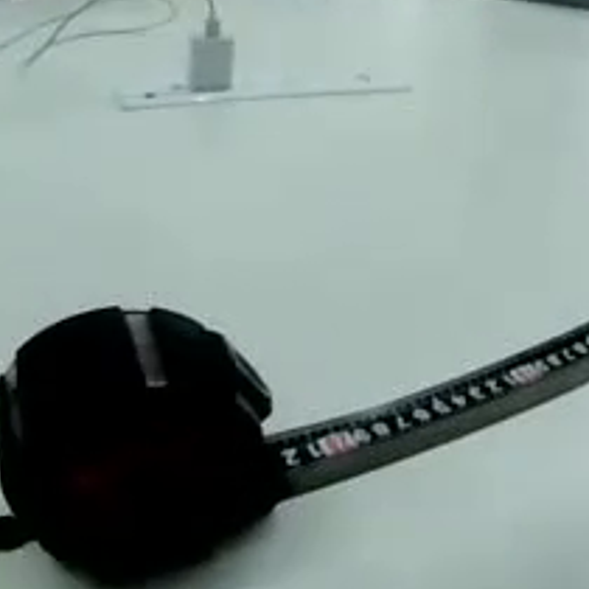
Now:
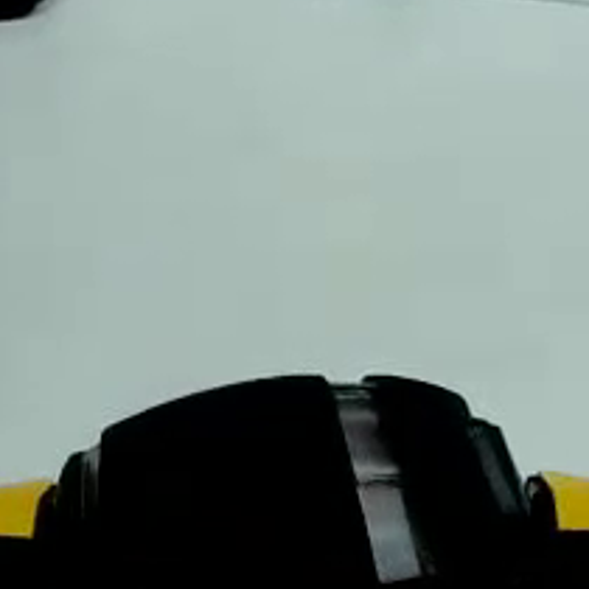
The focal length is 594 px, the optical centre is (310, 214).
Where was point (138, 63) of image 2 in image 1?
[11, 184]
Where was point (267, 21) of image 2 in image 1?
[107, 143]
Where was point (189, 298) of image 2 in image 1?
hidden
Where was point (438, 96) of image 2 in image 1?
[239, 185]
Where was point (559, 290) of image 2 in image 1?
[329, 305]
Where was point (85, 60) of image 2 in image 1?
out of view
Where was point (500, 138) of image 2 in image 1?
[287, 209]
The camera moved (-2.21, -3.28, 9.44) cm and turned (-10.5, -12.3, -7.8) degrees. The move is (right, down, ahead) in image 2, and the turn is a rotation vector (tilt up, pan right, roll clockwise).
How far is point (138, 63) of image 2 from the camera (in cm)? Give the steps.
Match in image 1: (11, 184)
Lens distortion: too large to triangulate
Depth ≈ 31.7 cm
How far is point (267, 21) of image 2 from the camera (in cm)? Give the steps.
Match in image 1: (107, 143)
Lens distortion: too large to triangulate
Depth ≈ 36.3 cm
